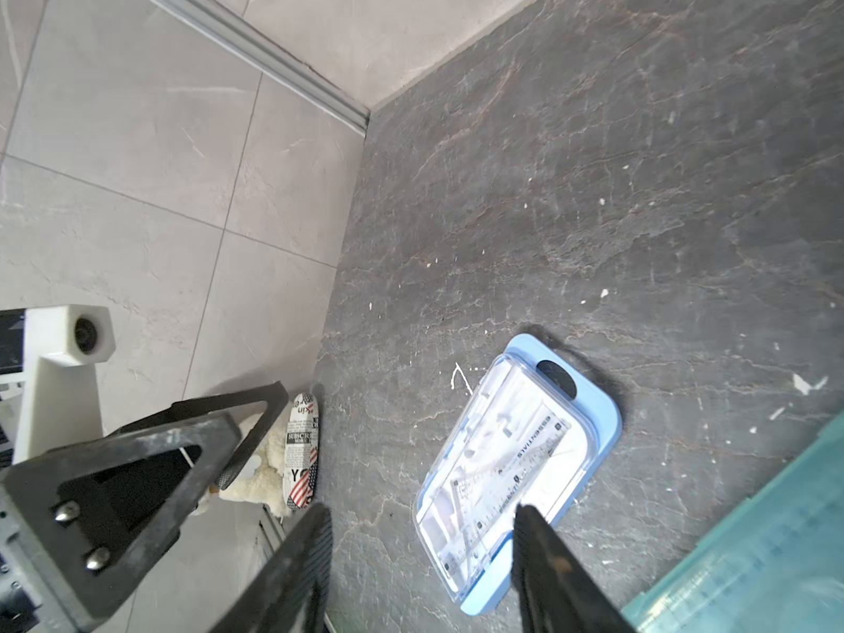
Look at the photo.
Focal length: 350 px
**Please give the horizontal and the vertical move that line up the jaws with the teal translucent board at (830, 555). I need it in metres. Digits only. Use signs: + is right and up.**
(0.18, -0.07)

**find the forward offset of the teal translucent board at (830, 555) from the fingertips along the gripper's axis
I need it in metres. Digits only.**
0.04

